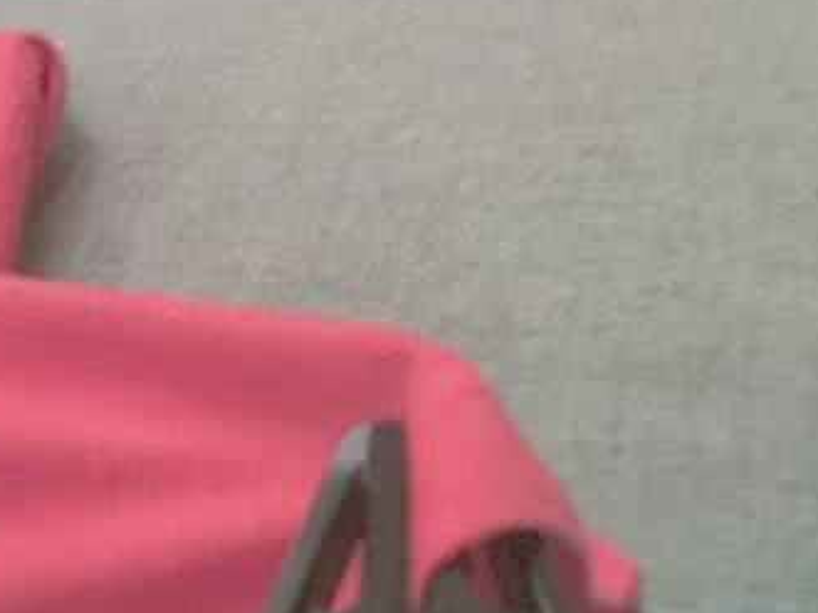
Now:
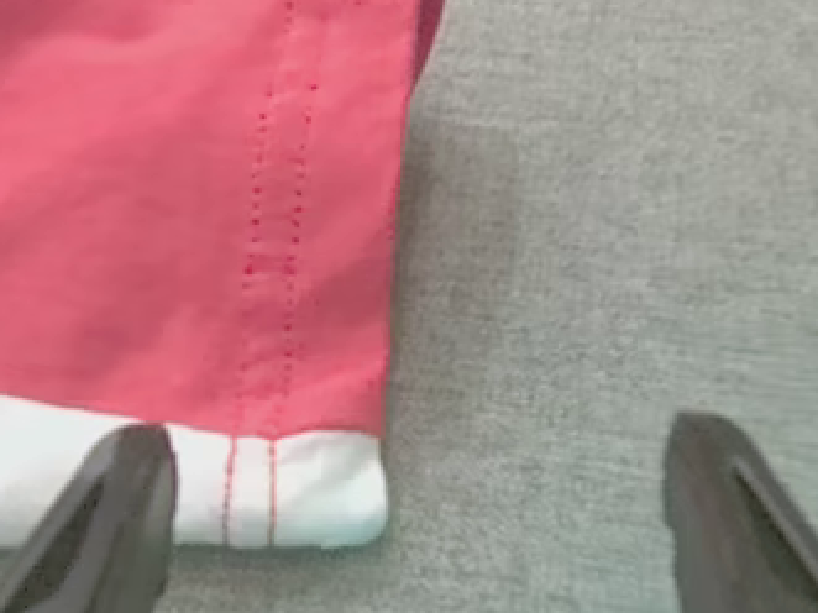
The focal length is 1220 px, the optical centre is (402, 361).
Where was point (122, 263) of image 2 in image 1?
moved
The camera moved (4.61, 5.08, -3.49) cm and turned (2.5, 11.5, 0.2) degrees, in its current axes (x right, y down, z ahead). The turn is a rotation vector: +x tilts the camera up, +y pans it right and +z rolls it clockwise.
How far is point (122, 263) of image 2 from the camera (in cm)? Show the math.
In image 1: it moved, so can't triangulate
Depth by eye: about 14.8 cm
